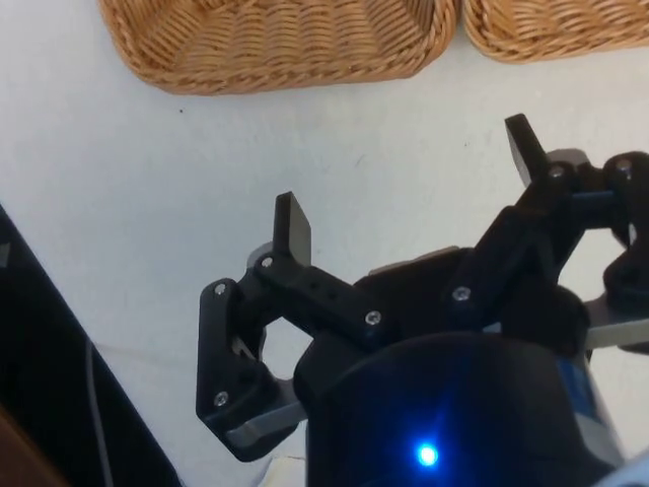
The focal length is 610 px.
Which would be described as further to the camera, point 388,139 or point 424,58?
point 388,139

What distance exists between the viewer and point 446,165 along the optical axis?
48.4 centimetres

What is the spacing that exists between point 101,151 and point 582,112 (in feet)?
1.189

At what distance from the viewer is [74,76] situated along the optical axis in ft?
1.450

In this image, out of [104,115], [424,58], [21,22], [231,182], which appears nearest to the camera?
[424,58]

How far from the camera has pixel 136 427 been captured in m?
0.752

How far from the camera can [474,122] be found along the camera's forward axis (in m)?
0.458

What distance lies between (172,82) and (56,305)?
341 mm

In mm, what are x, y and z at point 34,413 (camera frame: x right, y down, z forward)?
(-363, 198, 776)

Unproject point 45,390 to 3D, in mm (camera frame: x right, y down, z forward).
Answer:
(-340, 164, 751)

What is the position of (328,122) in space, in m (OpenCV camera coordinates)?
(0.001, -0.099, 0.461)

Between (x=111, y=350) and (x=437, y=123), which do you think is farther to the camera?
(x=111, y=350)

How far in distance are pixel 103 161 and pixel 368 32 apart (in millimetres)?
240

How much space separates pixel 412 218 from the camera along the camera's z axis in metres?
0.520

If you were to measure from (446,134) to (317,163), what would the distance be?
10.1 cm

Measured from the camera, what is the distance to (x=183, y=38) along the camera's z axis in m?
0.382

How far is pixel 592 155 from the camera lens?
0.475 meters

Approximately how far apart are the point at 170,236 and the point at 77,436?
422 millimetres

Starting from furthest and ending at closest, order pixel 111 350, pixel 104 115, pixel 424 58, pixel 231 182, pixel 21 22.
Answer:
1. pixel 111 350
2. pixel 231 182
3. pixel 104 115
4. pixel 21 22
5. pixel 424 58

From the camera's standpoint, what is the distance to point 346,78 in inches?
14.36

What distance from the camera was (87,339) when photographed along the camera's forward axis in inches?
25.31

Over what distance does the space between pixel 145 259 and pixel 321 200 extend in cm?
17.5

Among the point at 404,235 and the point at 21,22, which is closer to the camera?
the point at 21,22
